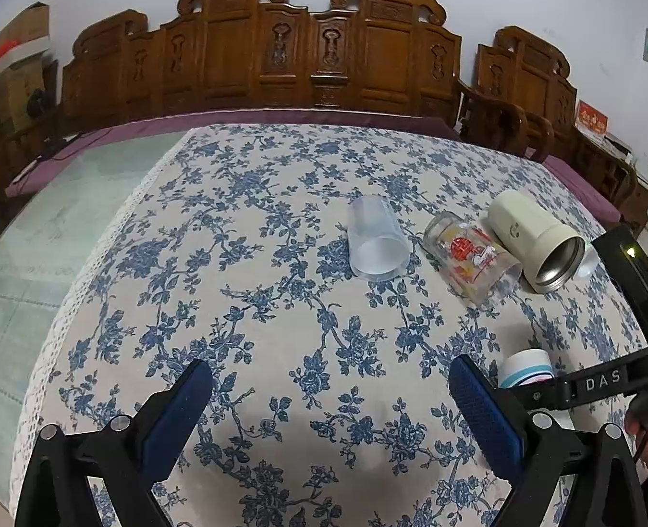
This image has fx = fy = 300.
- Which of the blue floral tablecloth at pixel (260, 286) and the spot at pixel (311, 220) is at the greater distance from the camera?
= spot at pixel (311, 220)
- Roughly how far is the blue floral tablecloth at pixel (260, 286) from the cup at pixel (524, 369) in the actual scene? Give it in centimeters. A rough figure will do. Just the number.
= 25
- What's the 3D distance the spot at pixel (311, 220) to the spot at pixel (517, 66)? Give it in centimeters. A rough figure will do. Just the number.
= 152
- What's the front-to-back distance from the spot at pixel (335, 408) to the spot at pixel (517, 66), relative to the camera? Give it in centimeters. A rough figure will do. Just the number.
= 81
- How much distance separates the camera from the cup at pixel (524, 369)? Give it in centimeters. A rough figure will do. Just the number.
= 18
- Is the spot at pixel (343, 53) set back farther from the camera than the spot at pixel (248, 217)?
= yep
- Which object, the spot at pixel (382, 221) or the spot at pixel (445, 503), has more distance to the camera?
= spot at pixel (382, 221)
